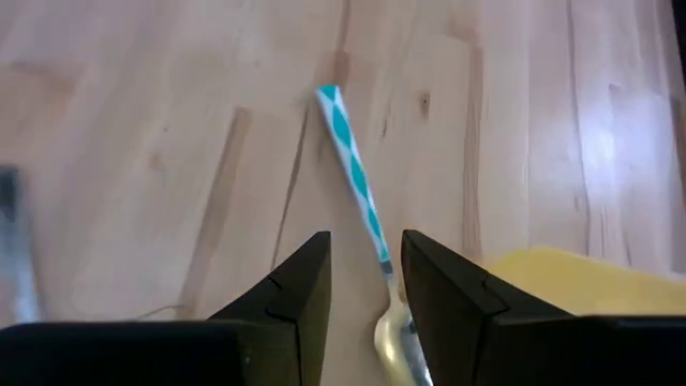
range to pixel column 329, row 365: 19.7 centimeters
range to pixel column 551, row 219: 26.2 centimeters
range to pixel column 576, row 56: 31.7 centimeters
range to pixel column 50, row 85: 19.6 centimeters
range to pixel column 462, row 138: 26.0 centimeters
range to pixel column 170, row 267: 18.9 centimeters
